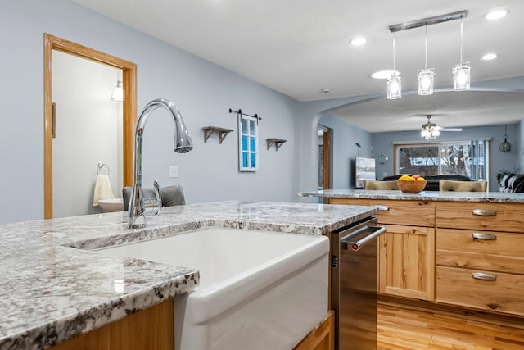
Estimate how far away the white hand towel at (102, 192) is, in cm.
363.3
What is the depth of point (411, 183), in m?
2.98
